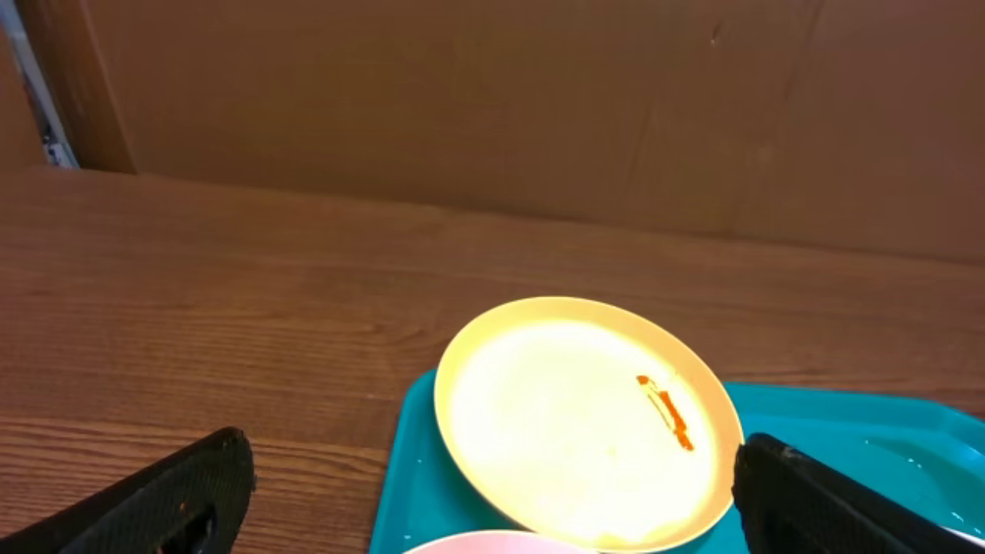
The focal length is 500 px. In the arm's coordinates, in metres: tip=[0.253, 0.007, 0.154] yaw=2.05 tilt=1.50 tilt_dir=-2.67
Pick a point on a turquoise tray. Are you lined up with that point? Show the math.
Turquoise tray: at (901, 443)
Going straight down, the gripper lands: below the picture
Gap right in the picture ≈ 0.301 m
Gap up in the picture ≈ 0.170 m
Picture right, in the arm's axes = (cos(yaw), sin(yaw)) = (cos(2.05), sin(2.05)) = (-0.461, 0.887)
Picture up, in the arm's axes = (-sin(yaw), cos(yaw)) = (-0.887, -0.461)
Move = gap right × picture right + gap up × picture up = 0.301 × (-0.461, 0.887) + 0.170 × (-0.887, -0.461) = (-0.290, 0.189) m
Target = tip + move = (0.253, 0.007) + (-0.290, 0.189) = (-0.037, 0.196) m
Length of the move = √((-0.290)² + 0.189²) = 0.346 m
Lined up (within 0.02 m)? 0.346 ≥ 0.02, so no
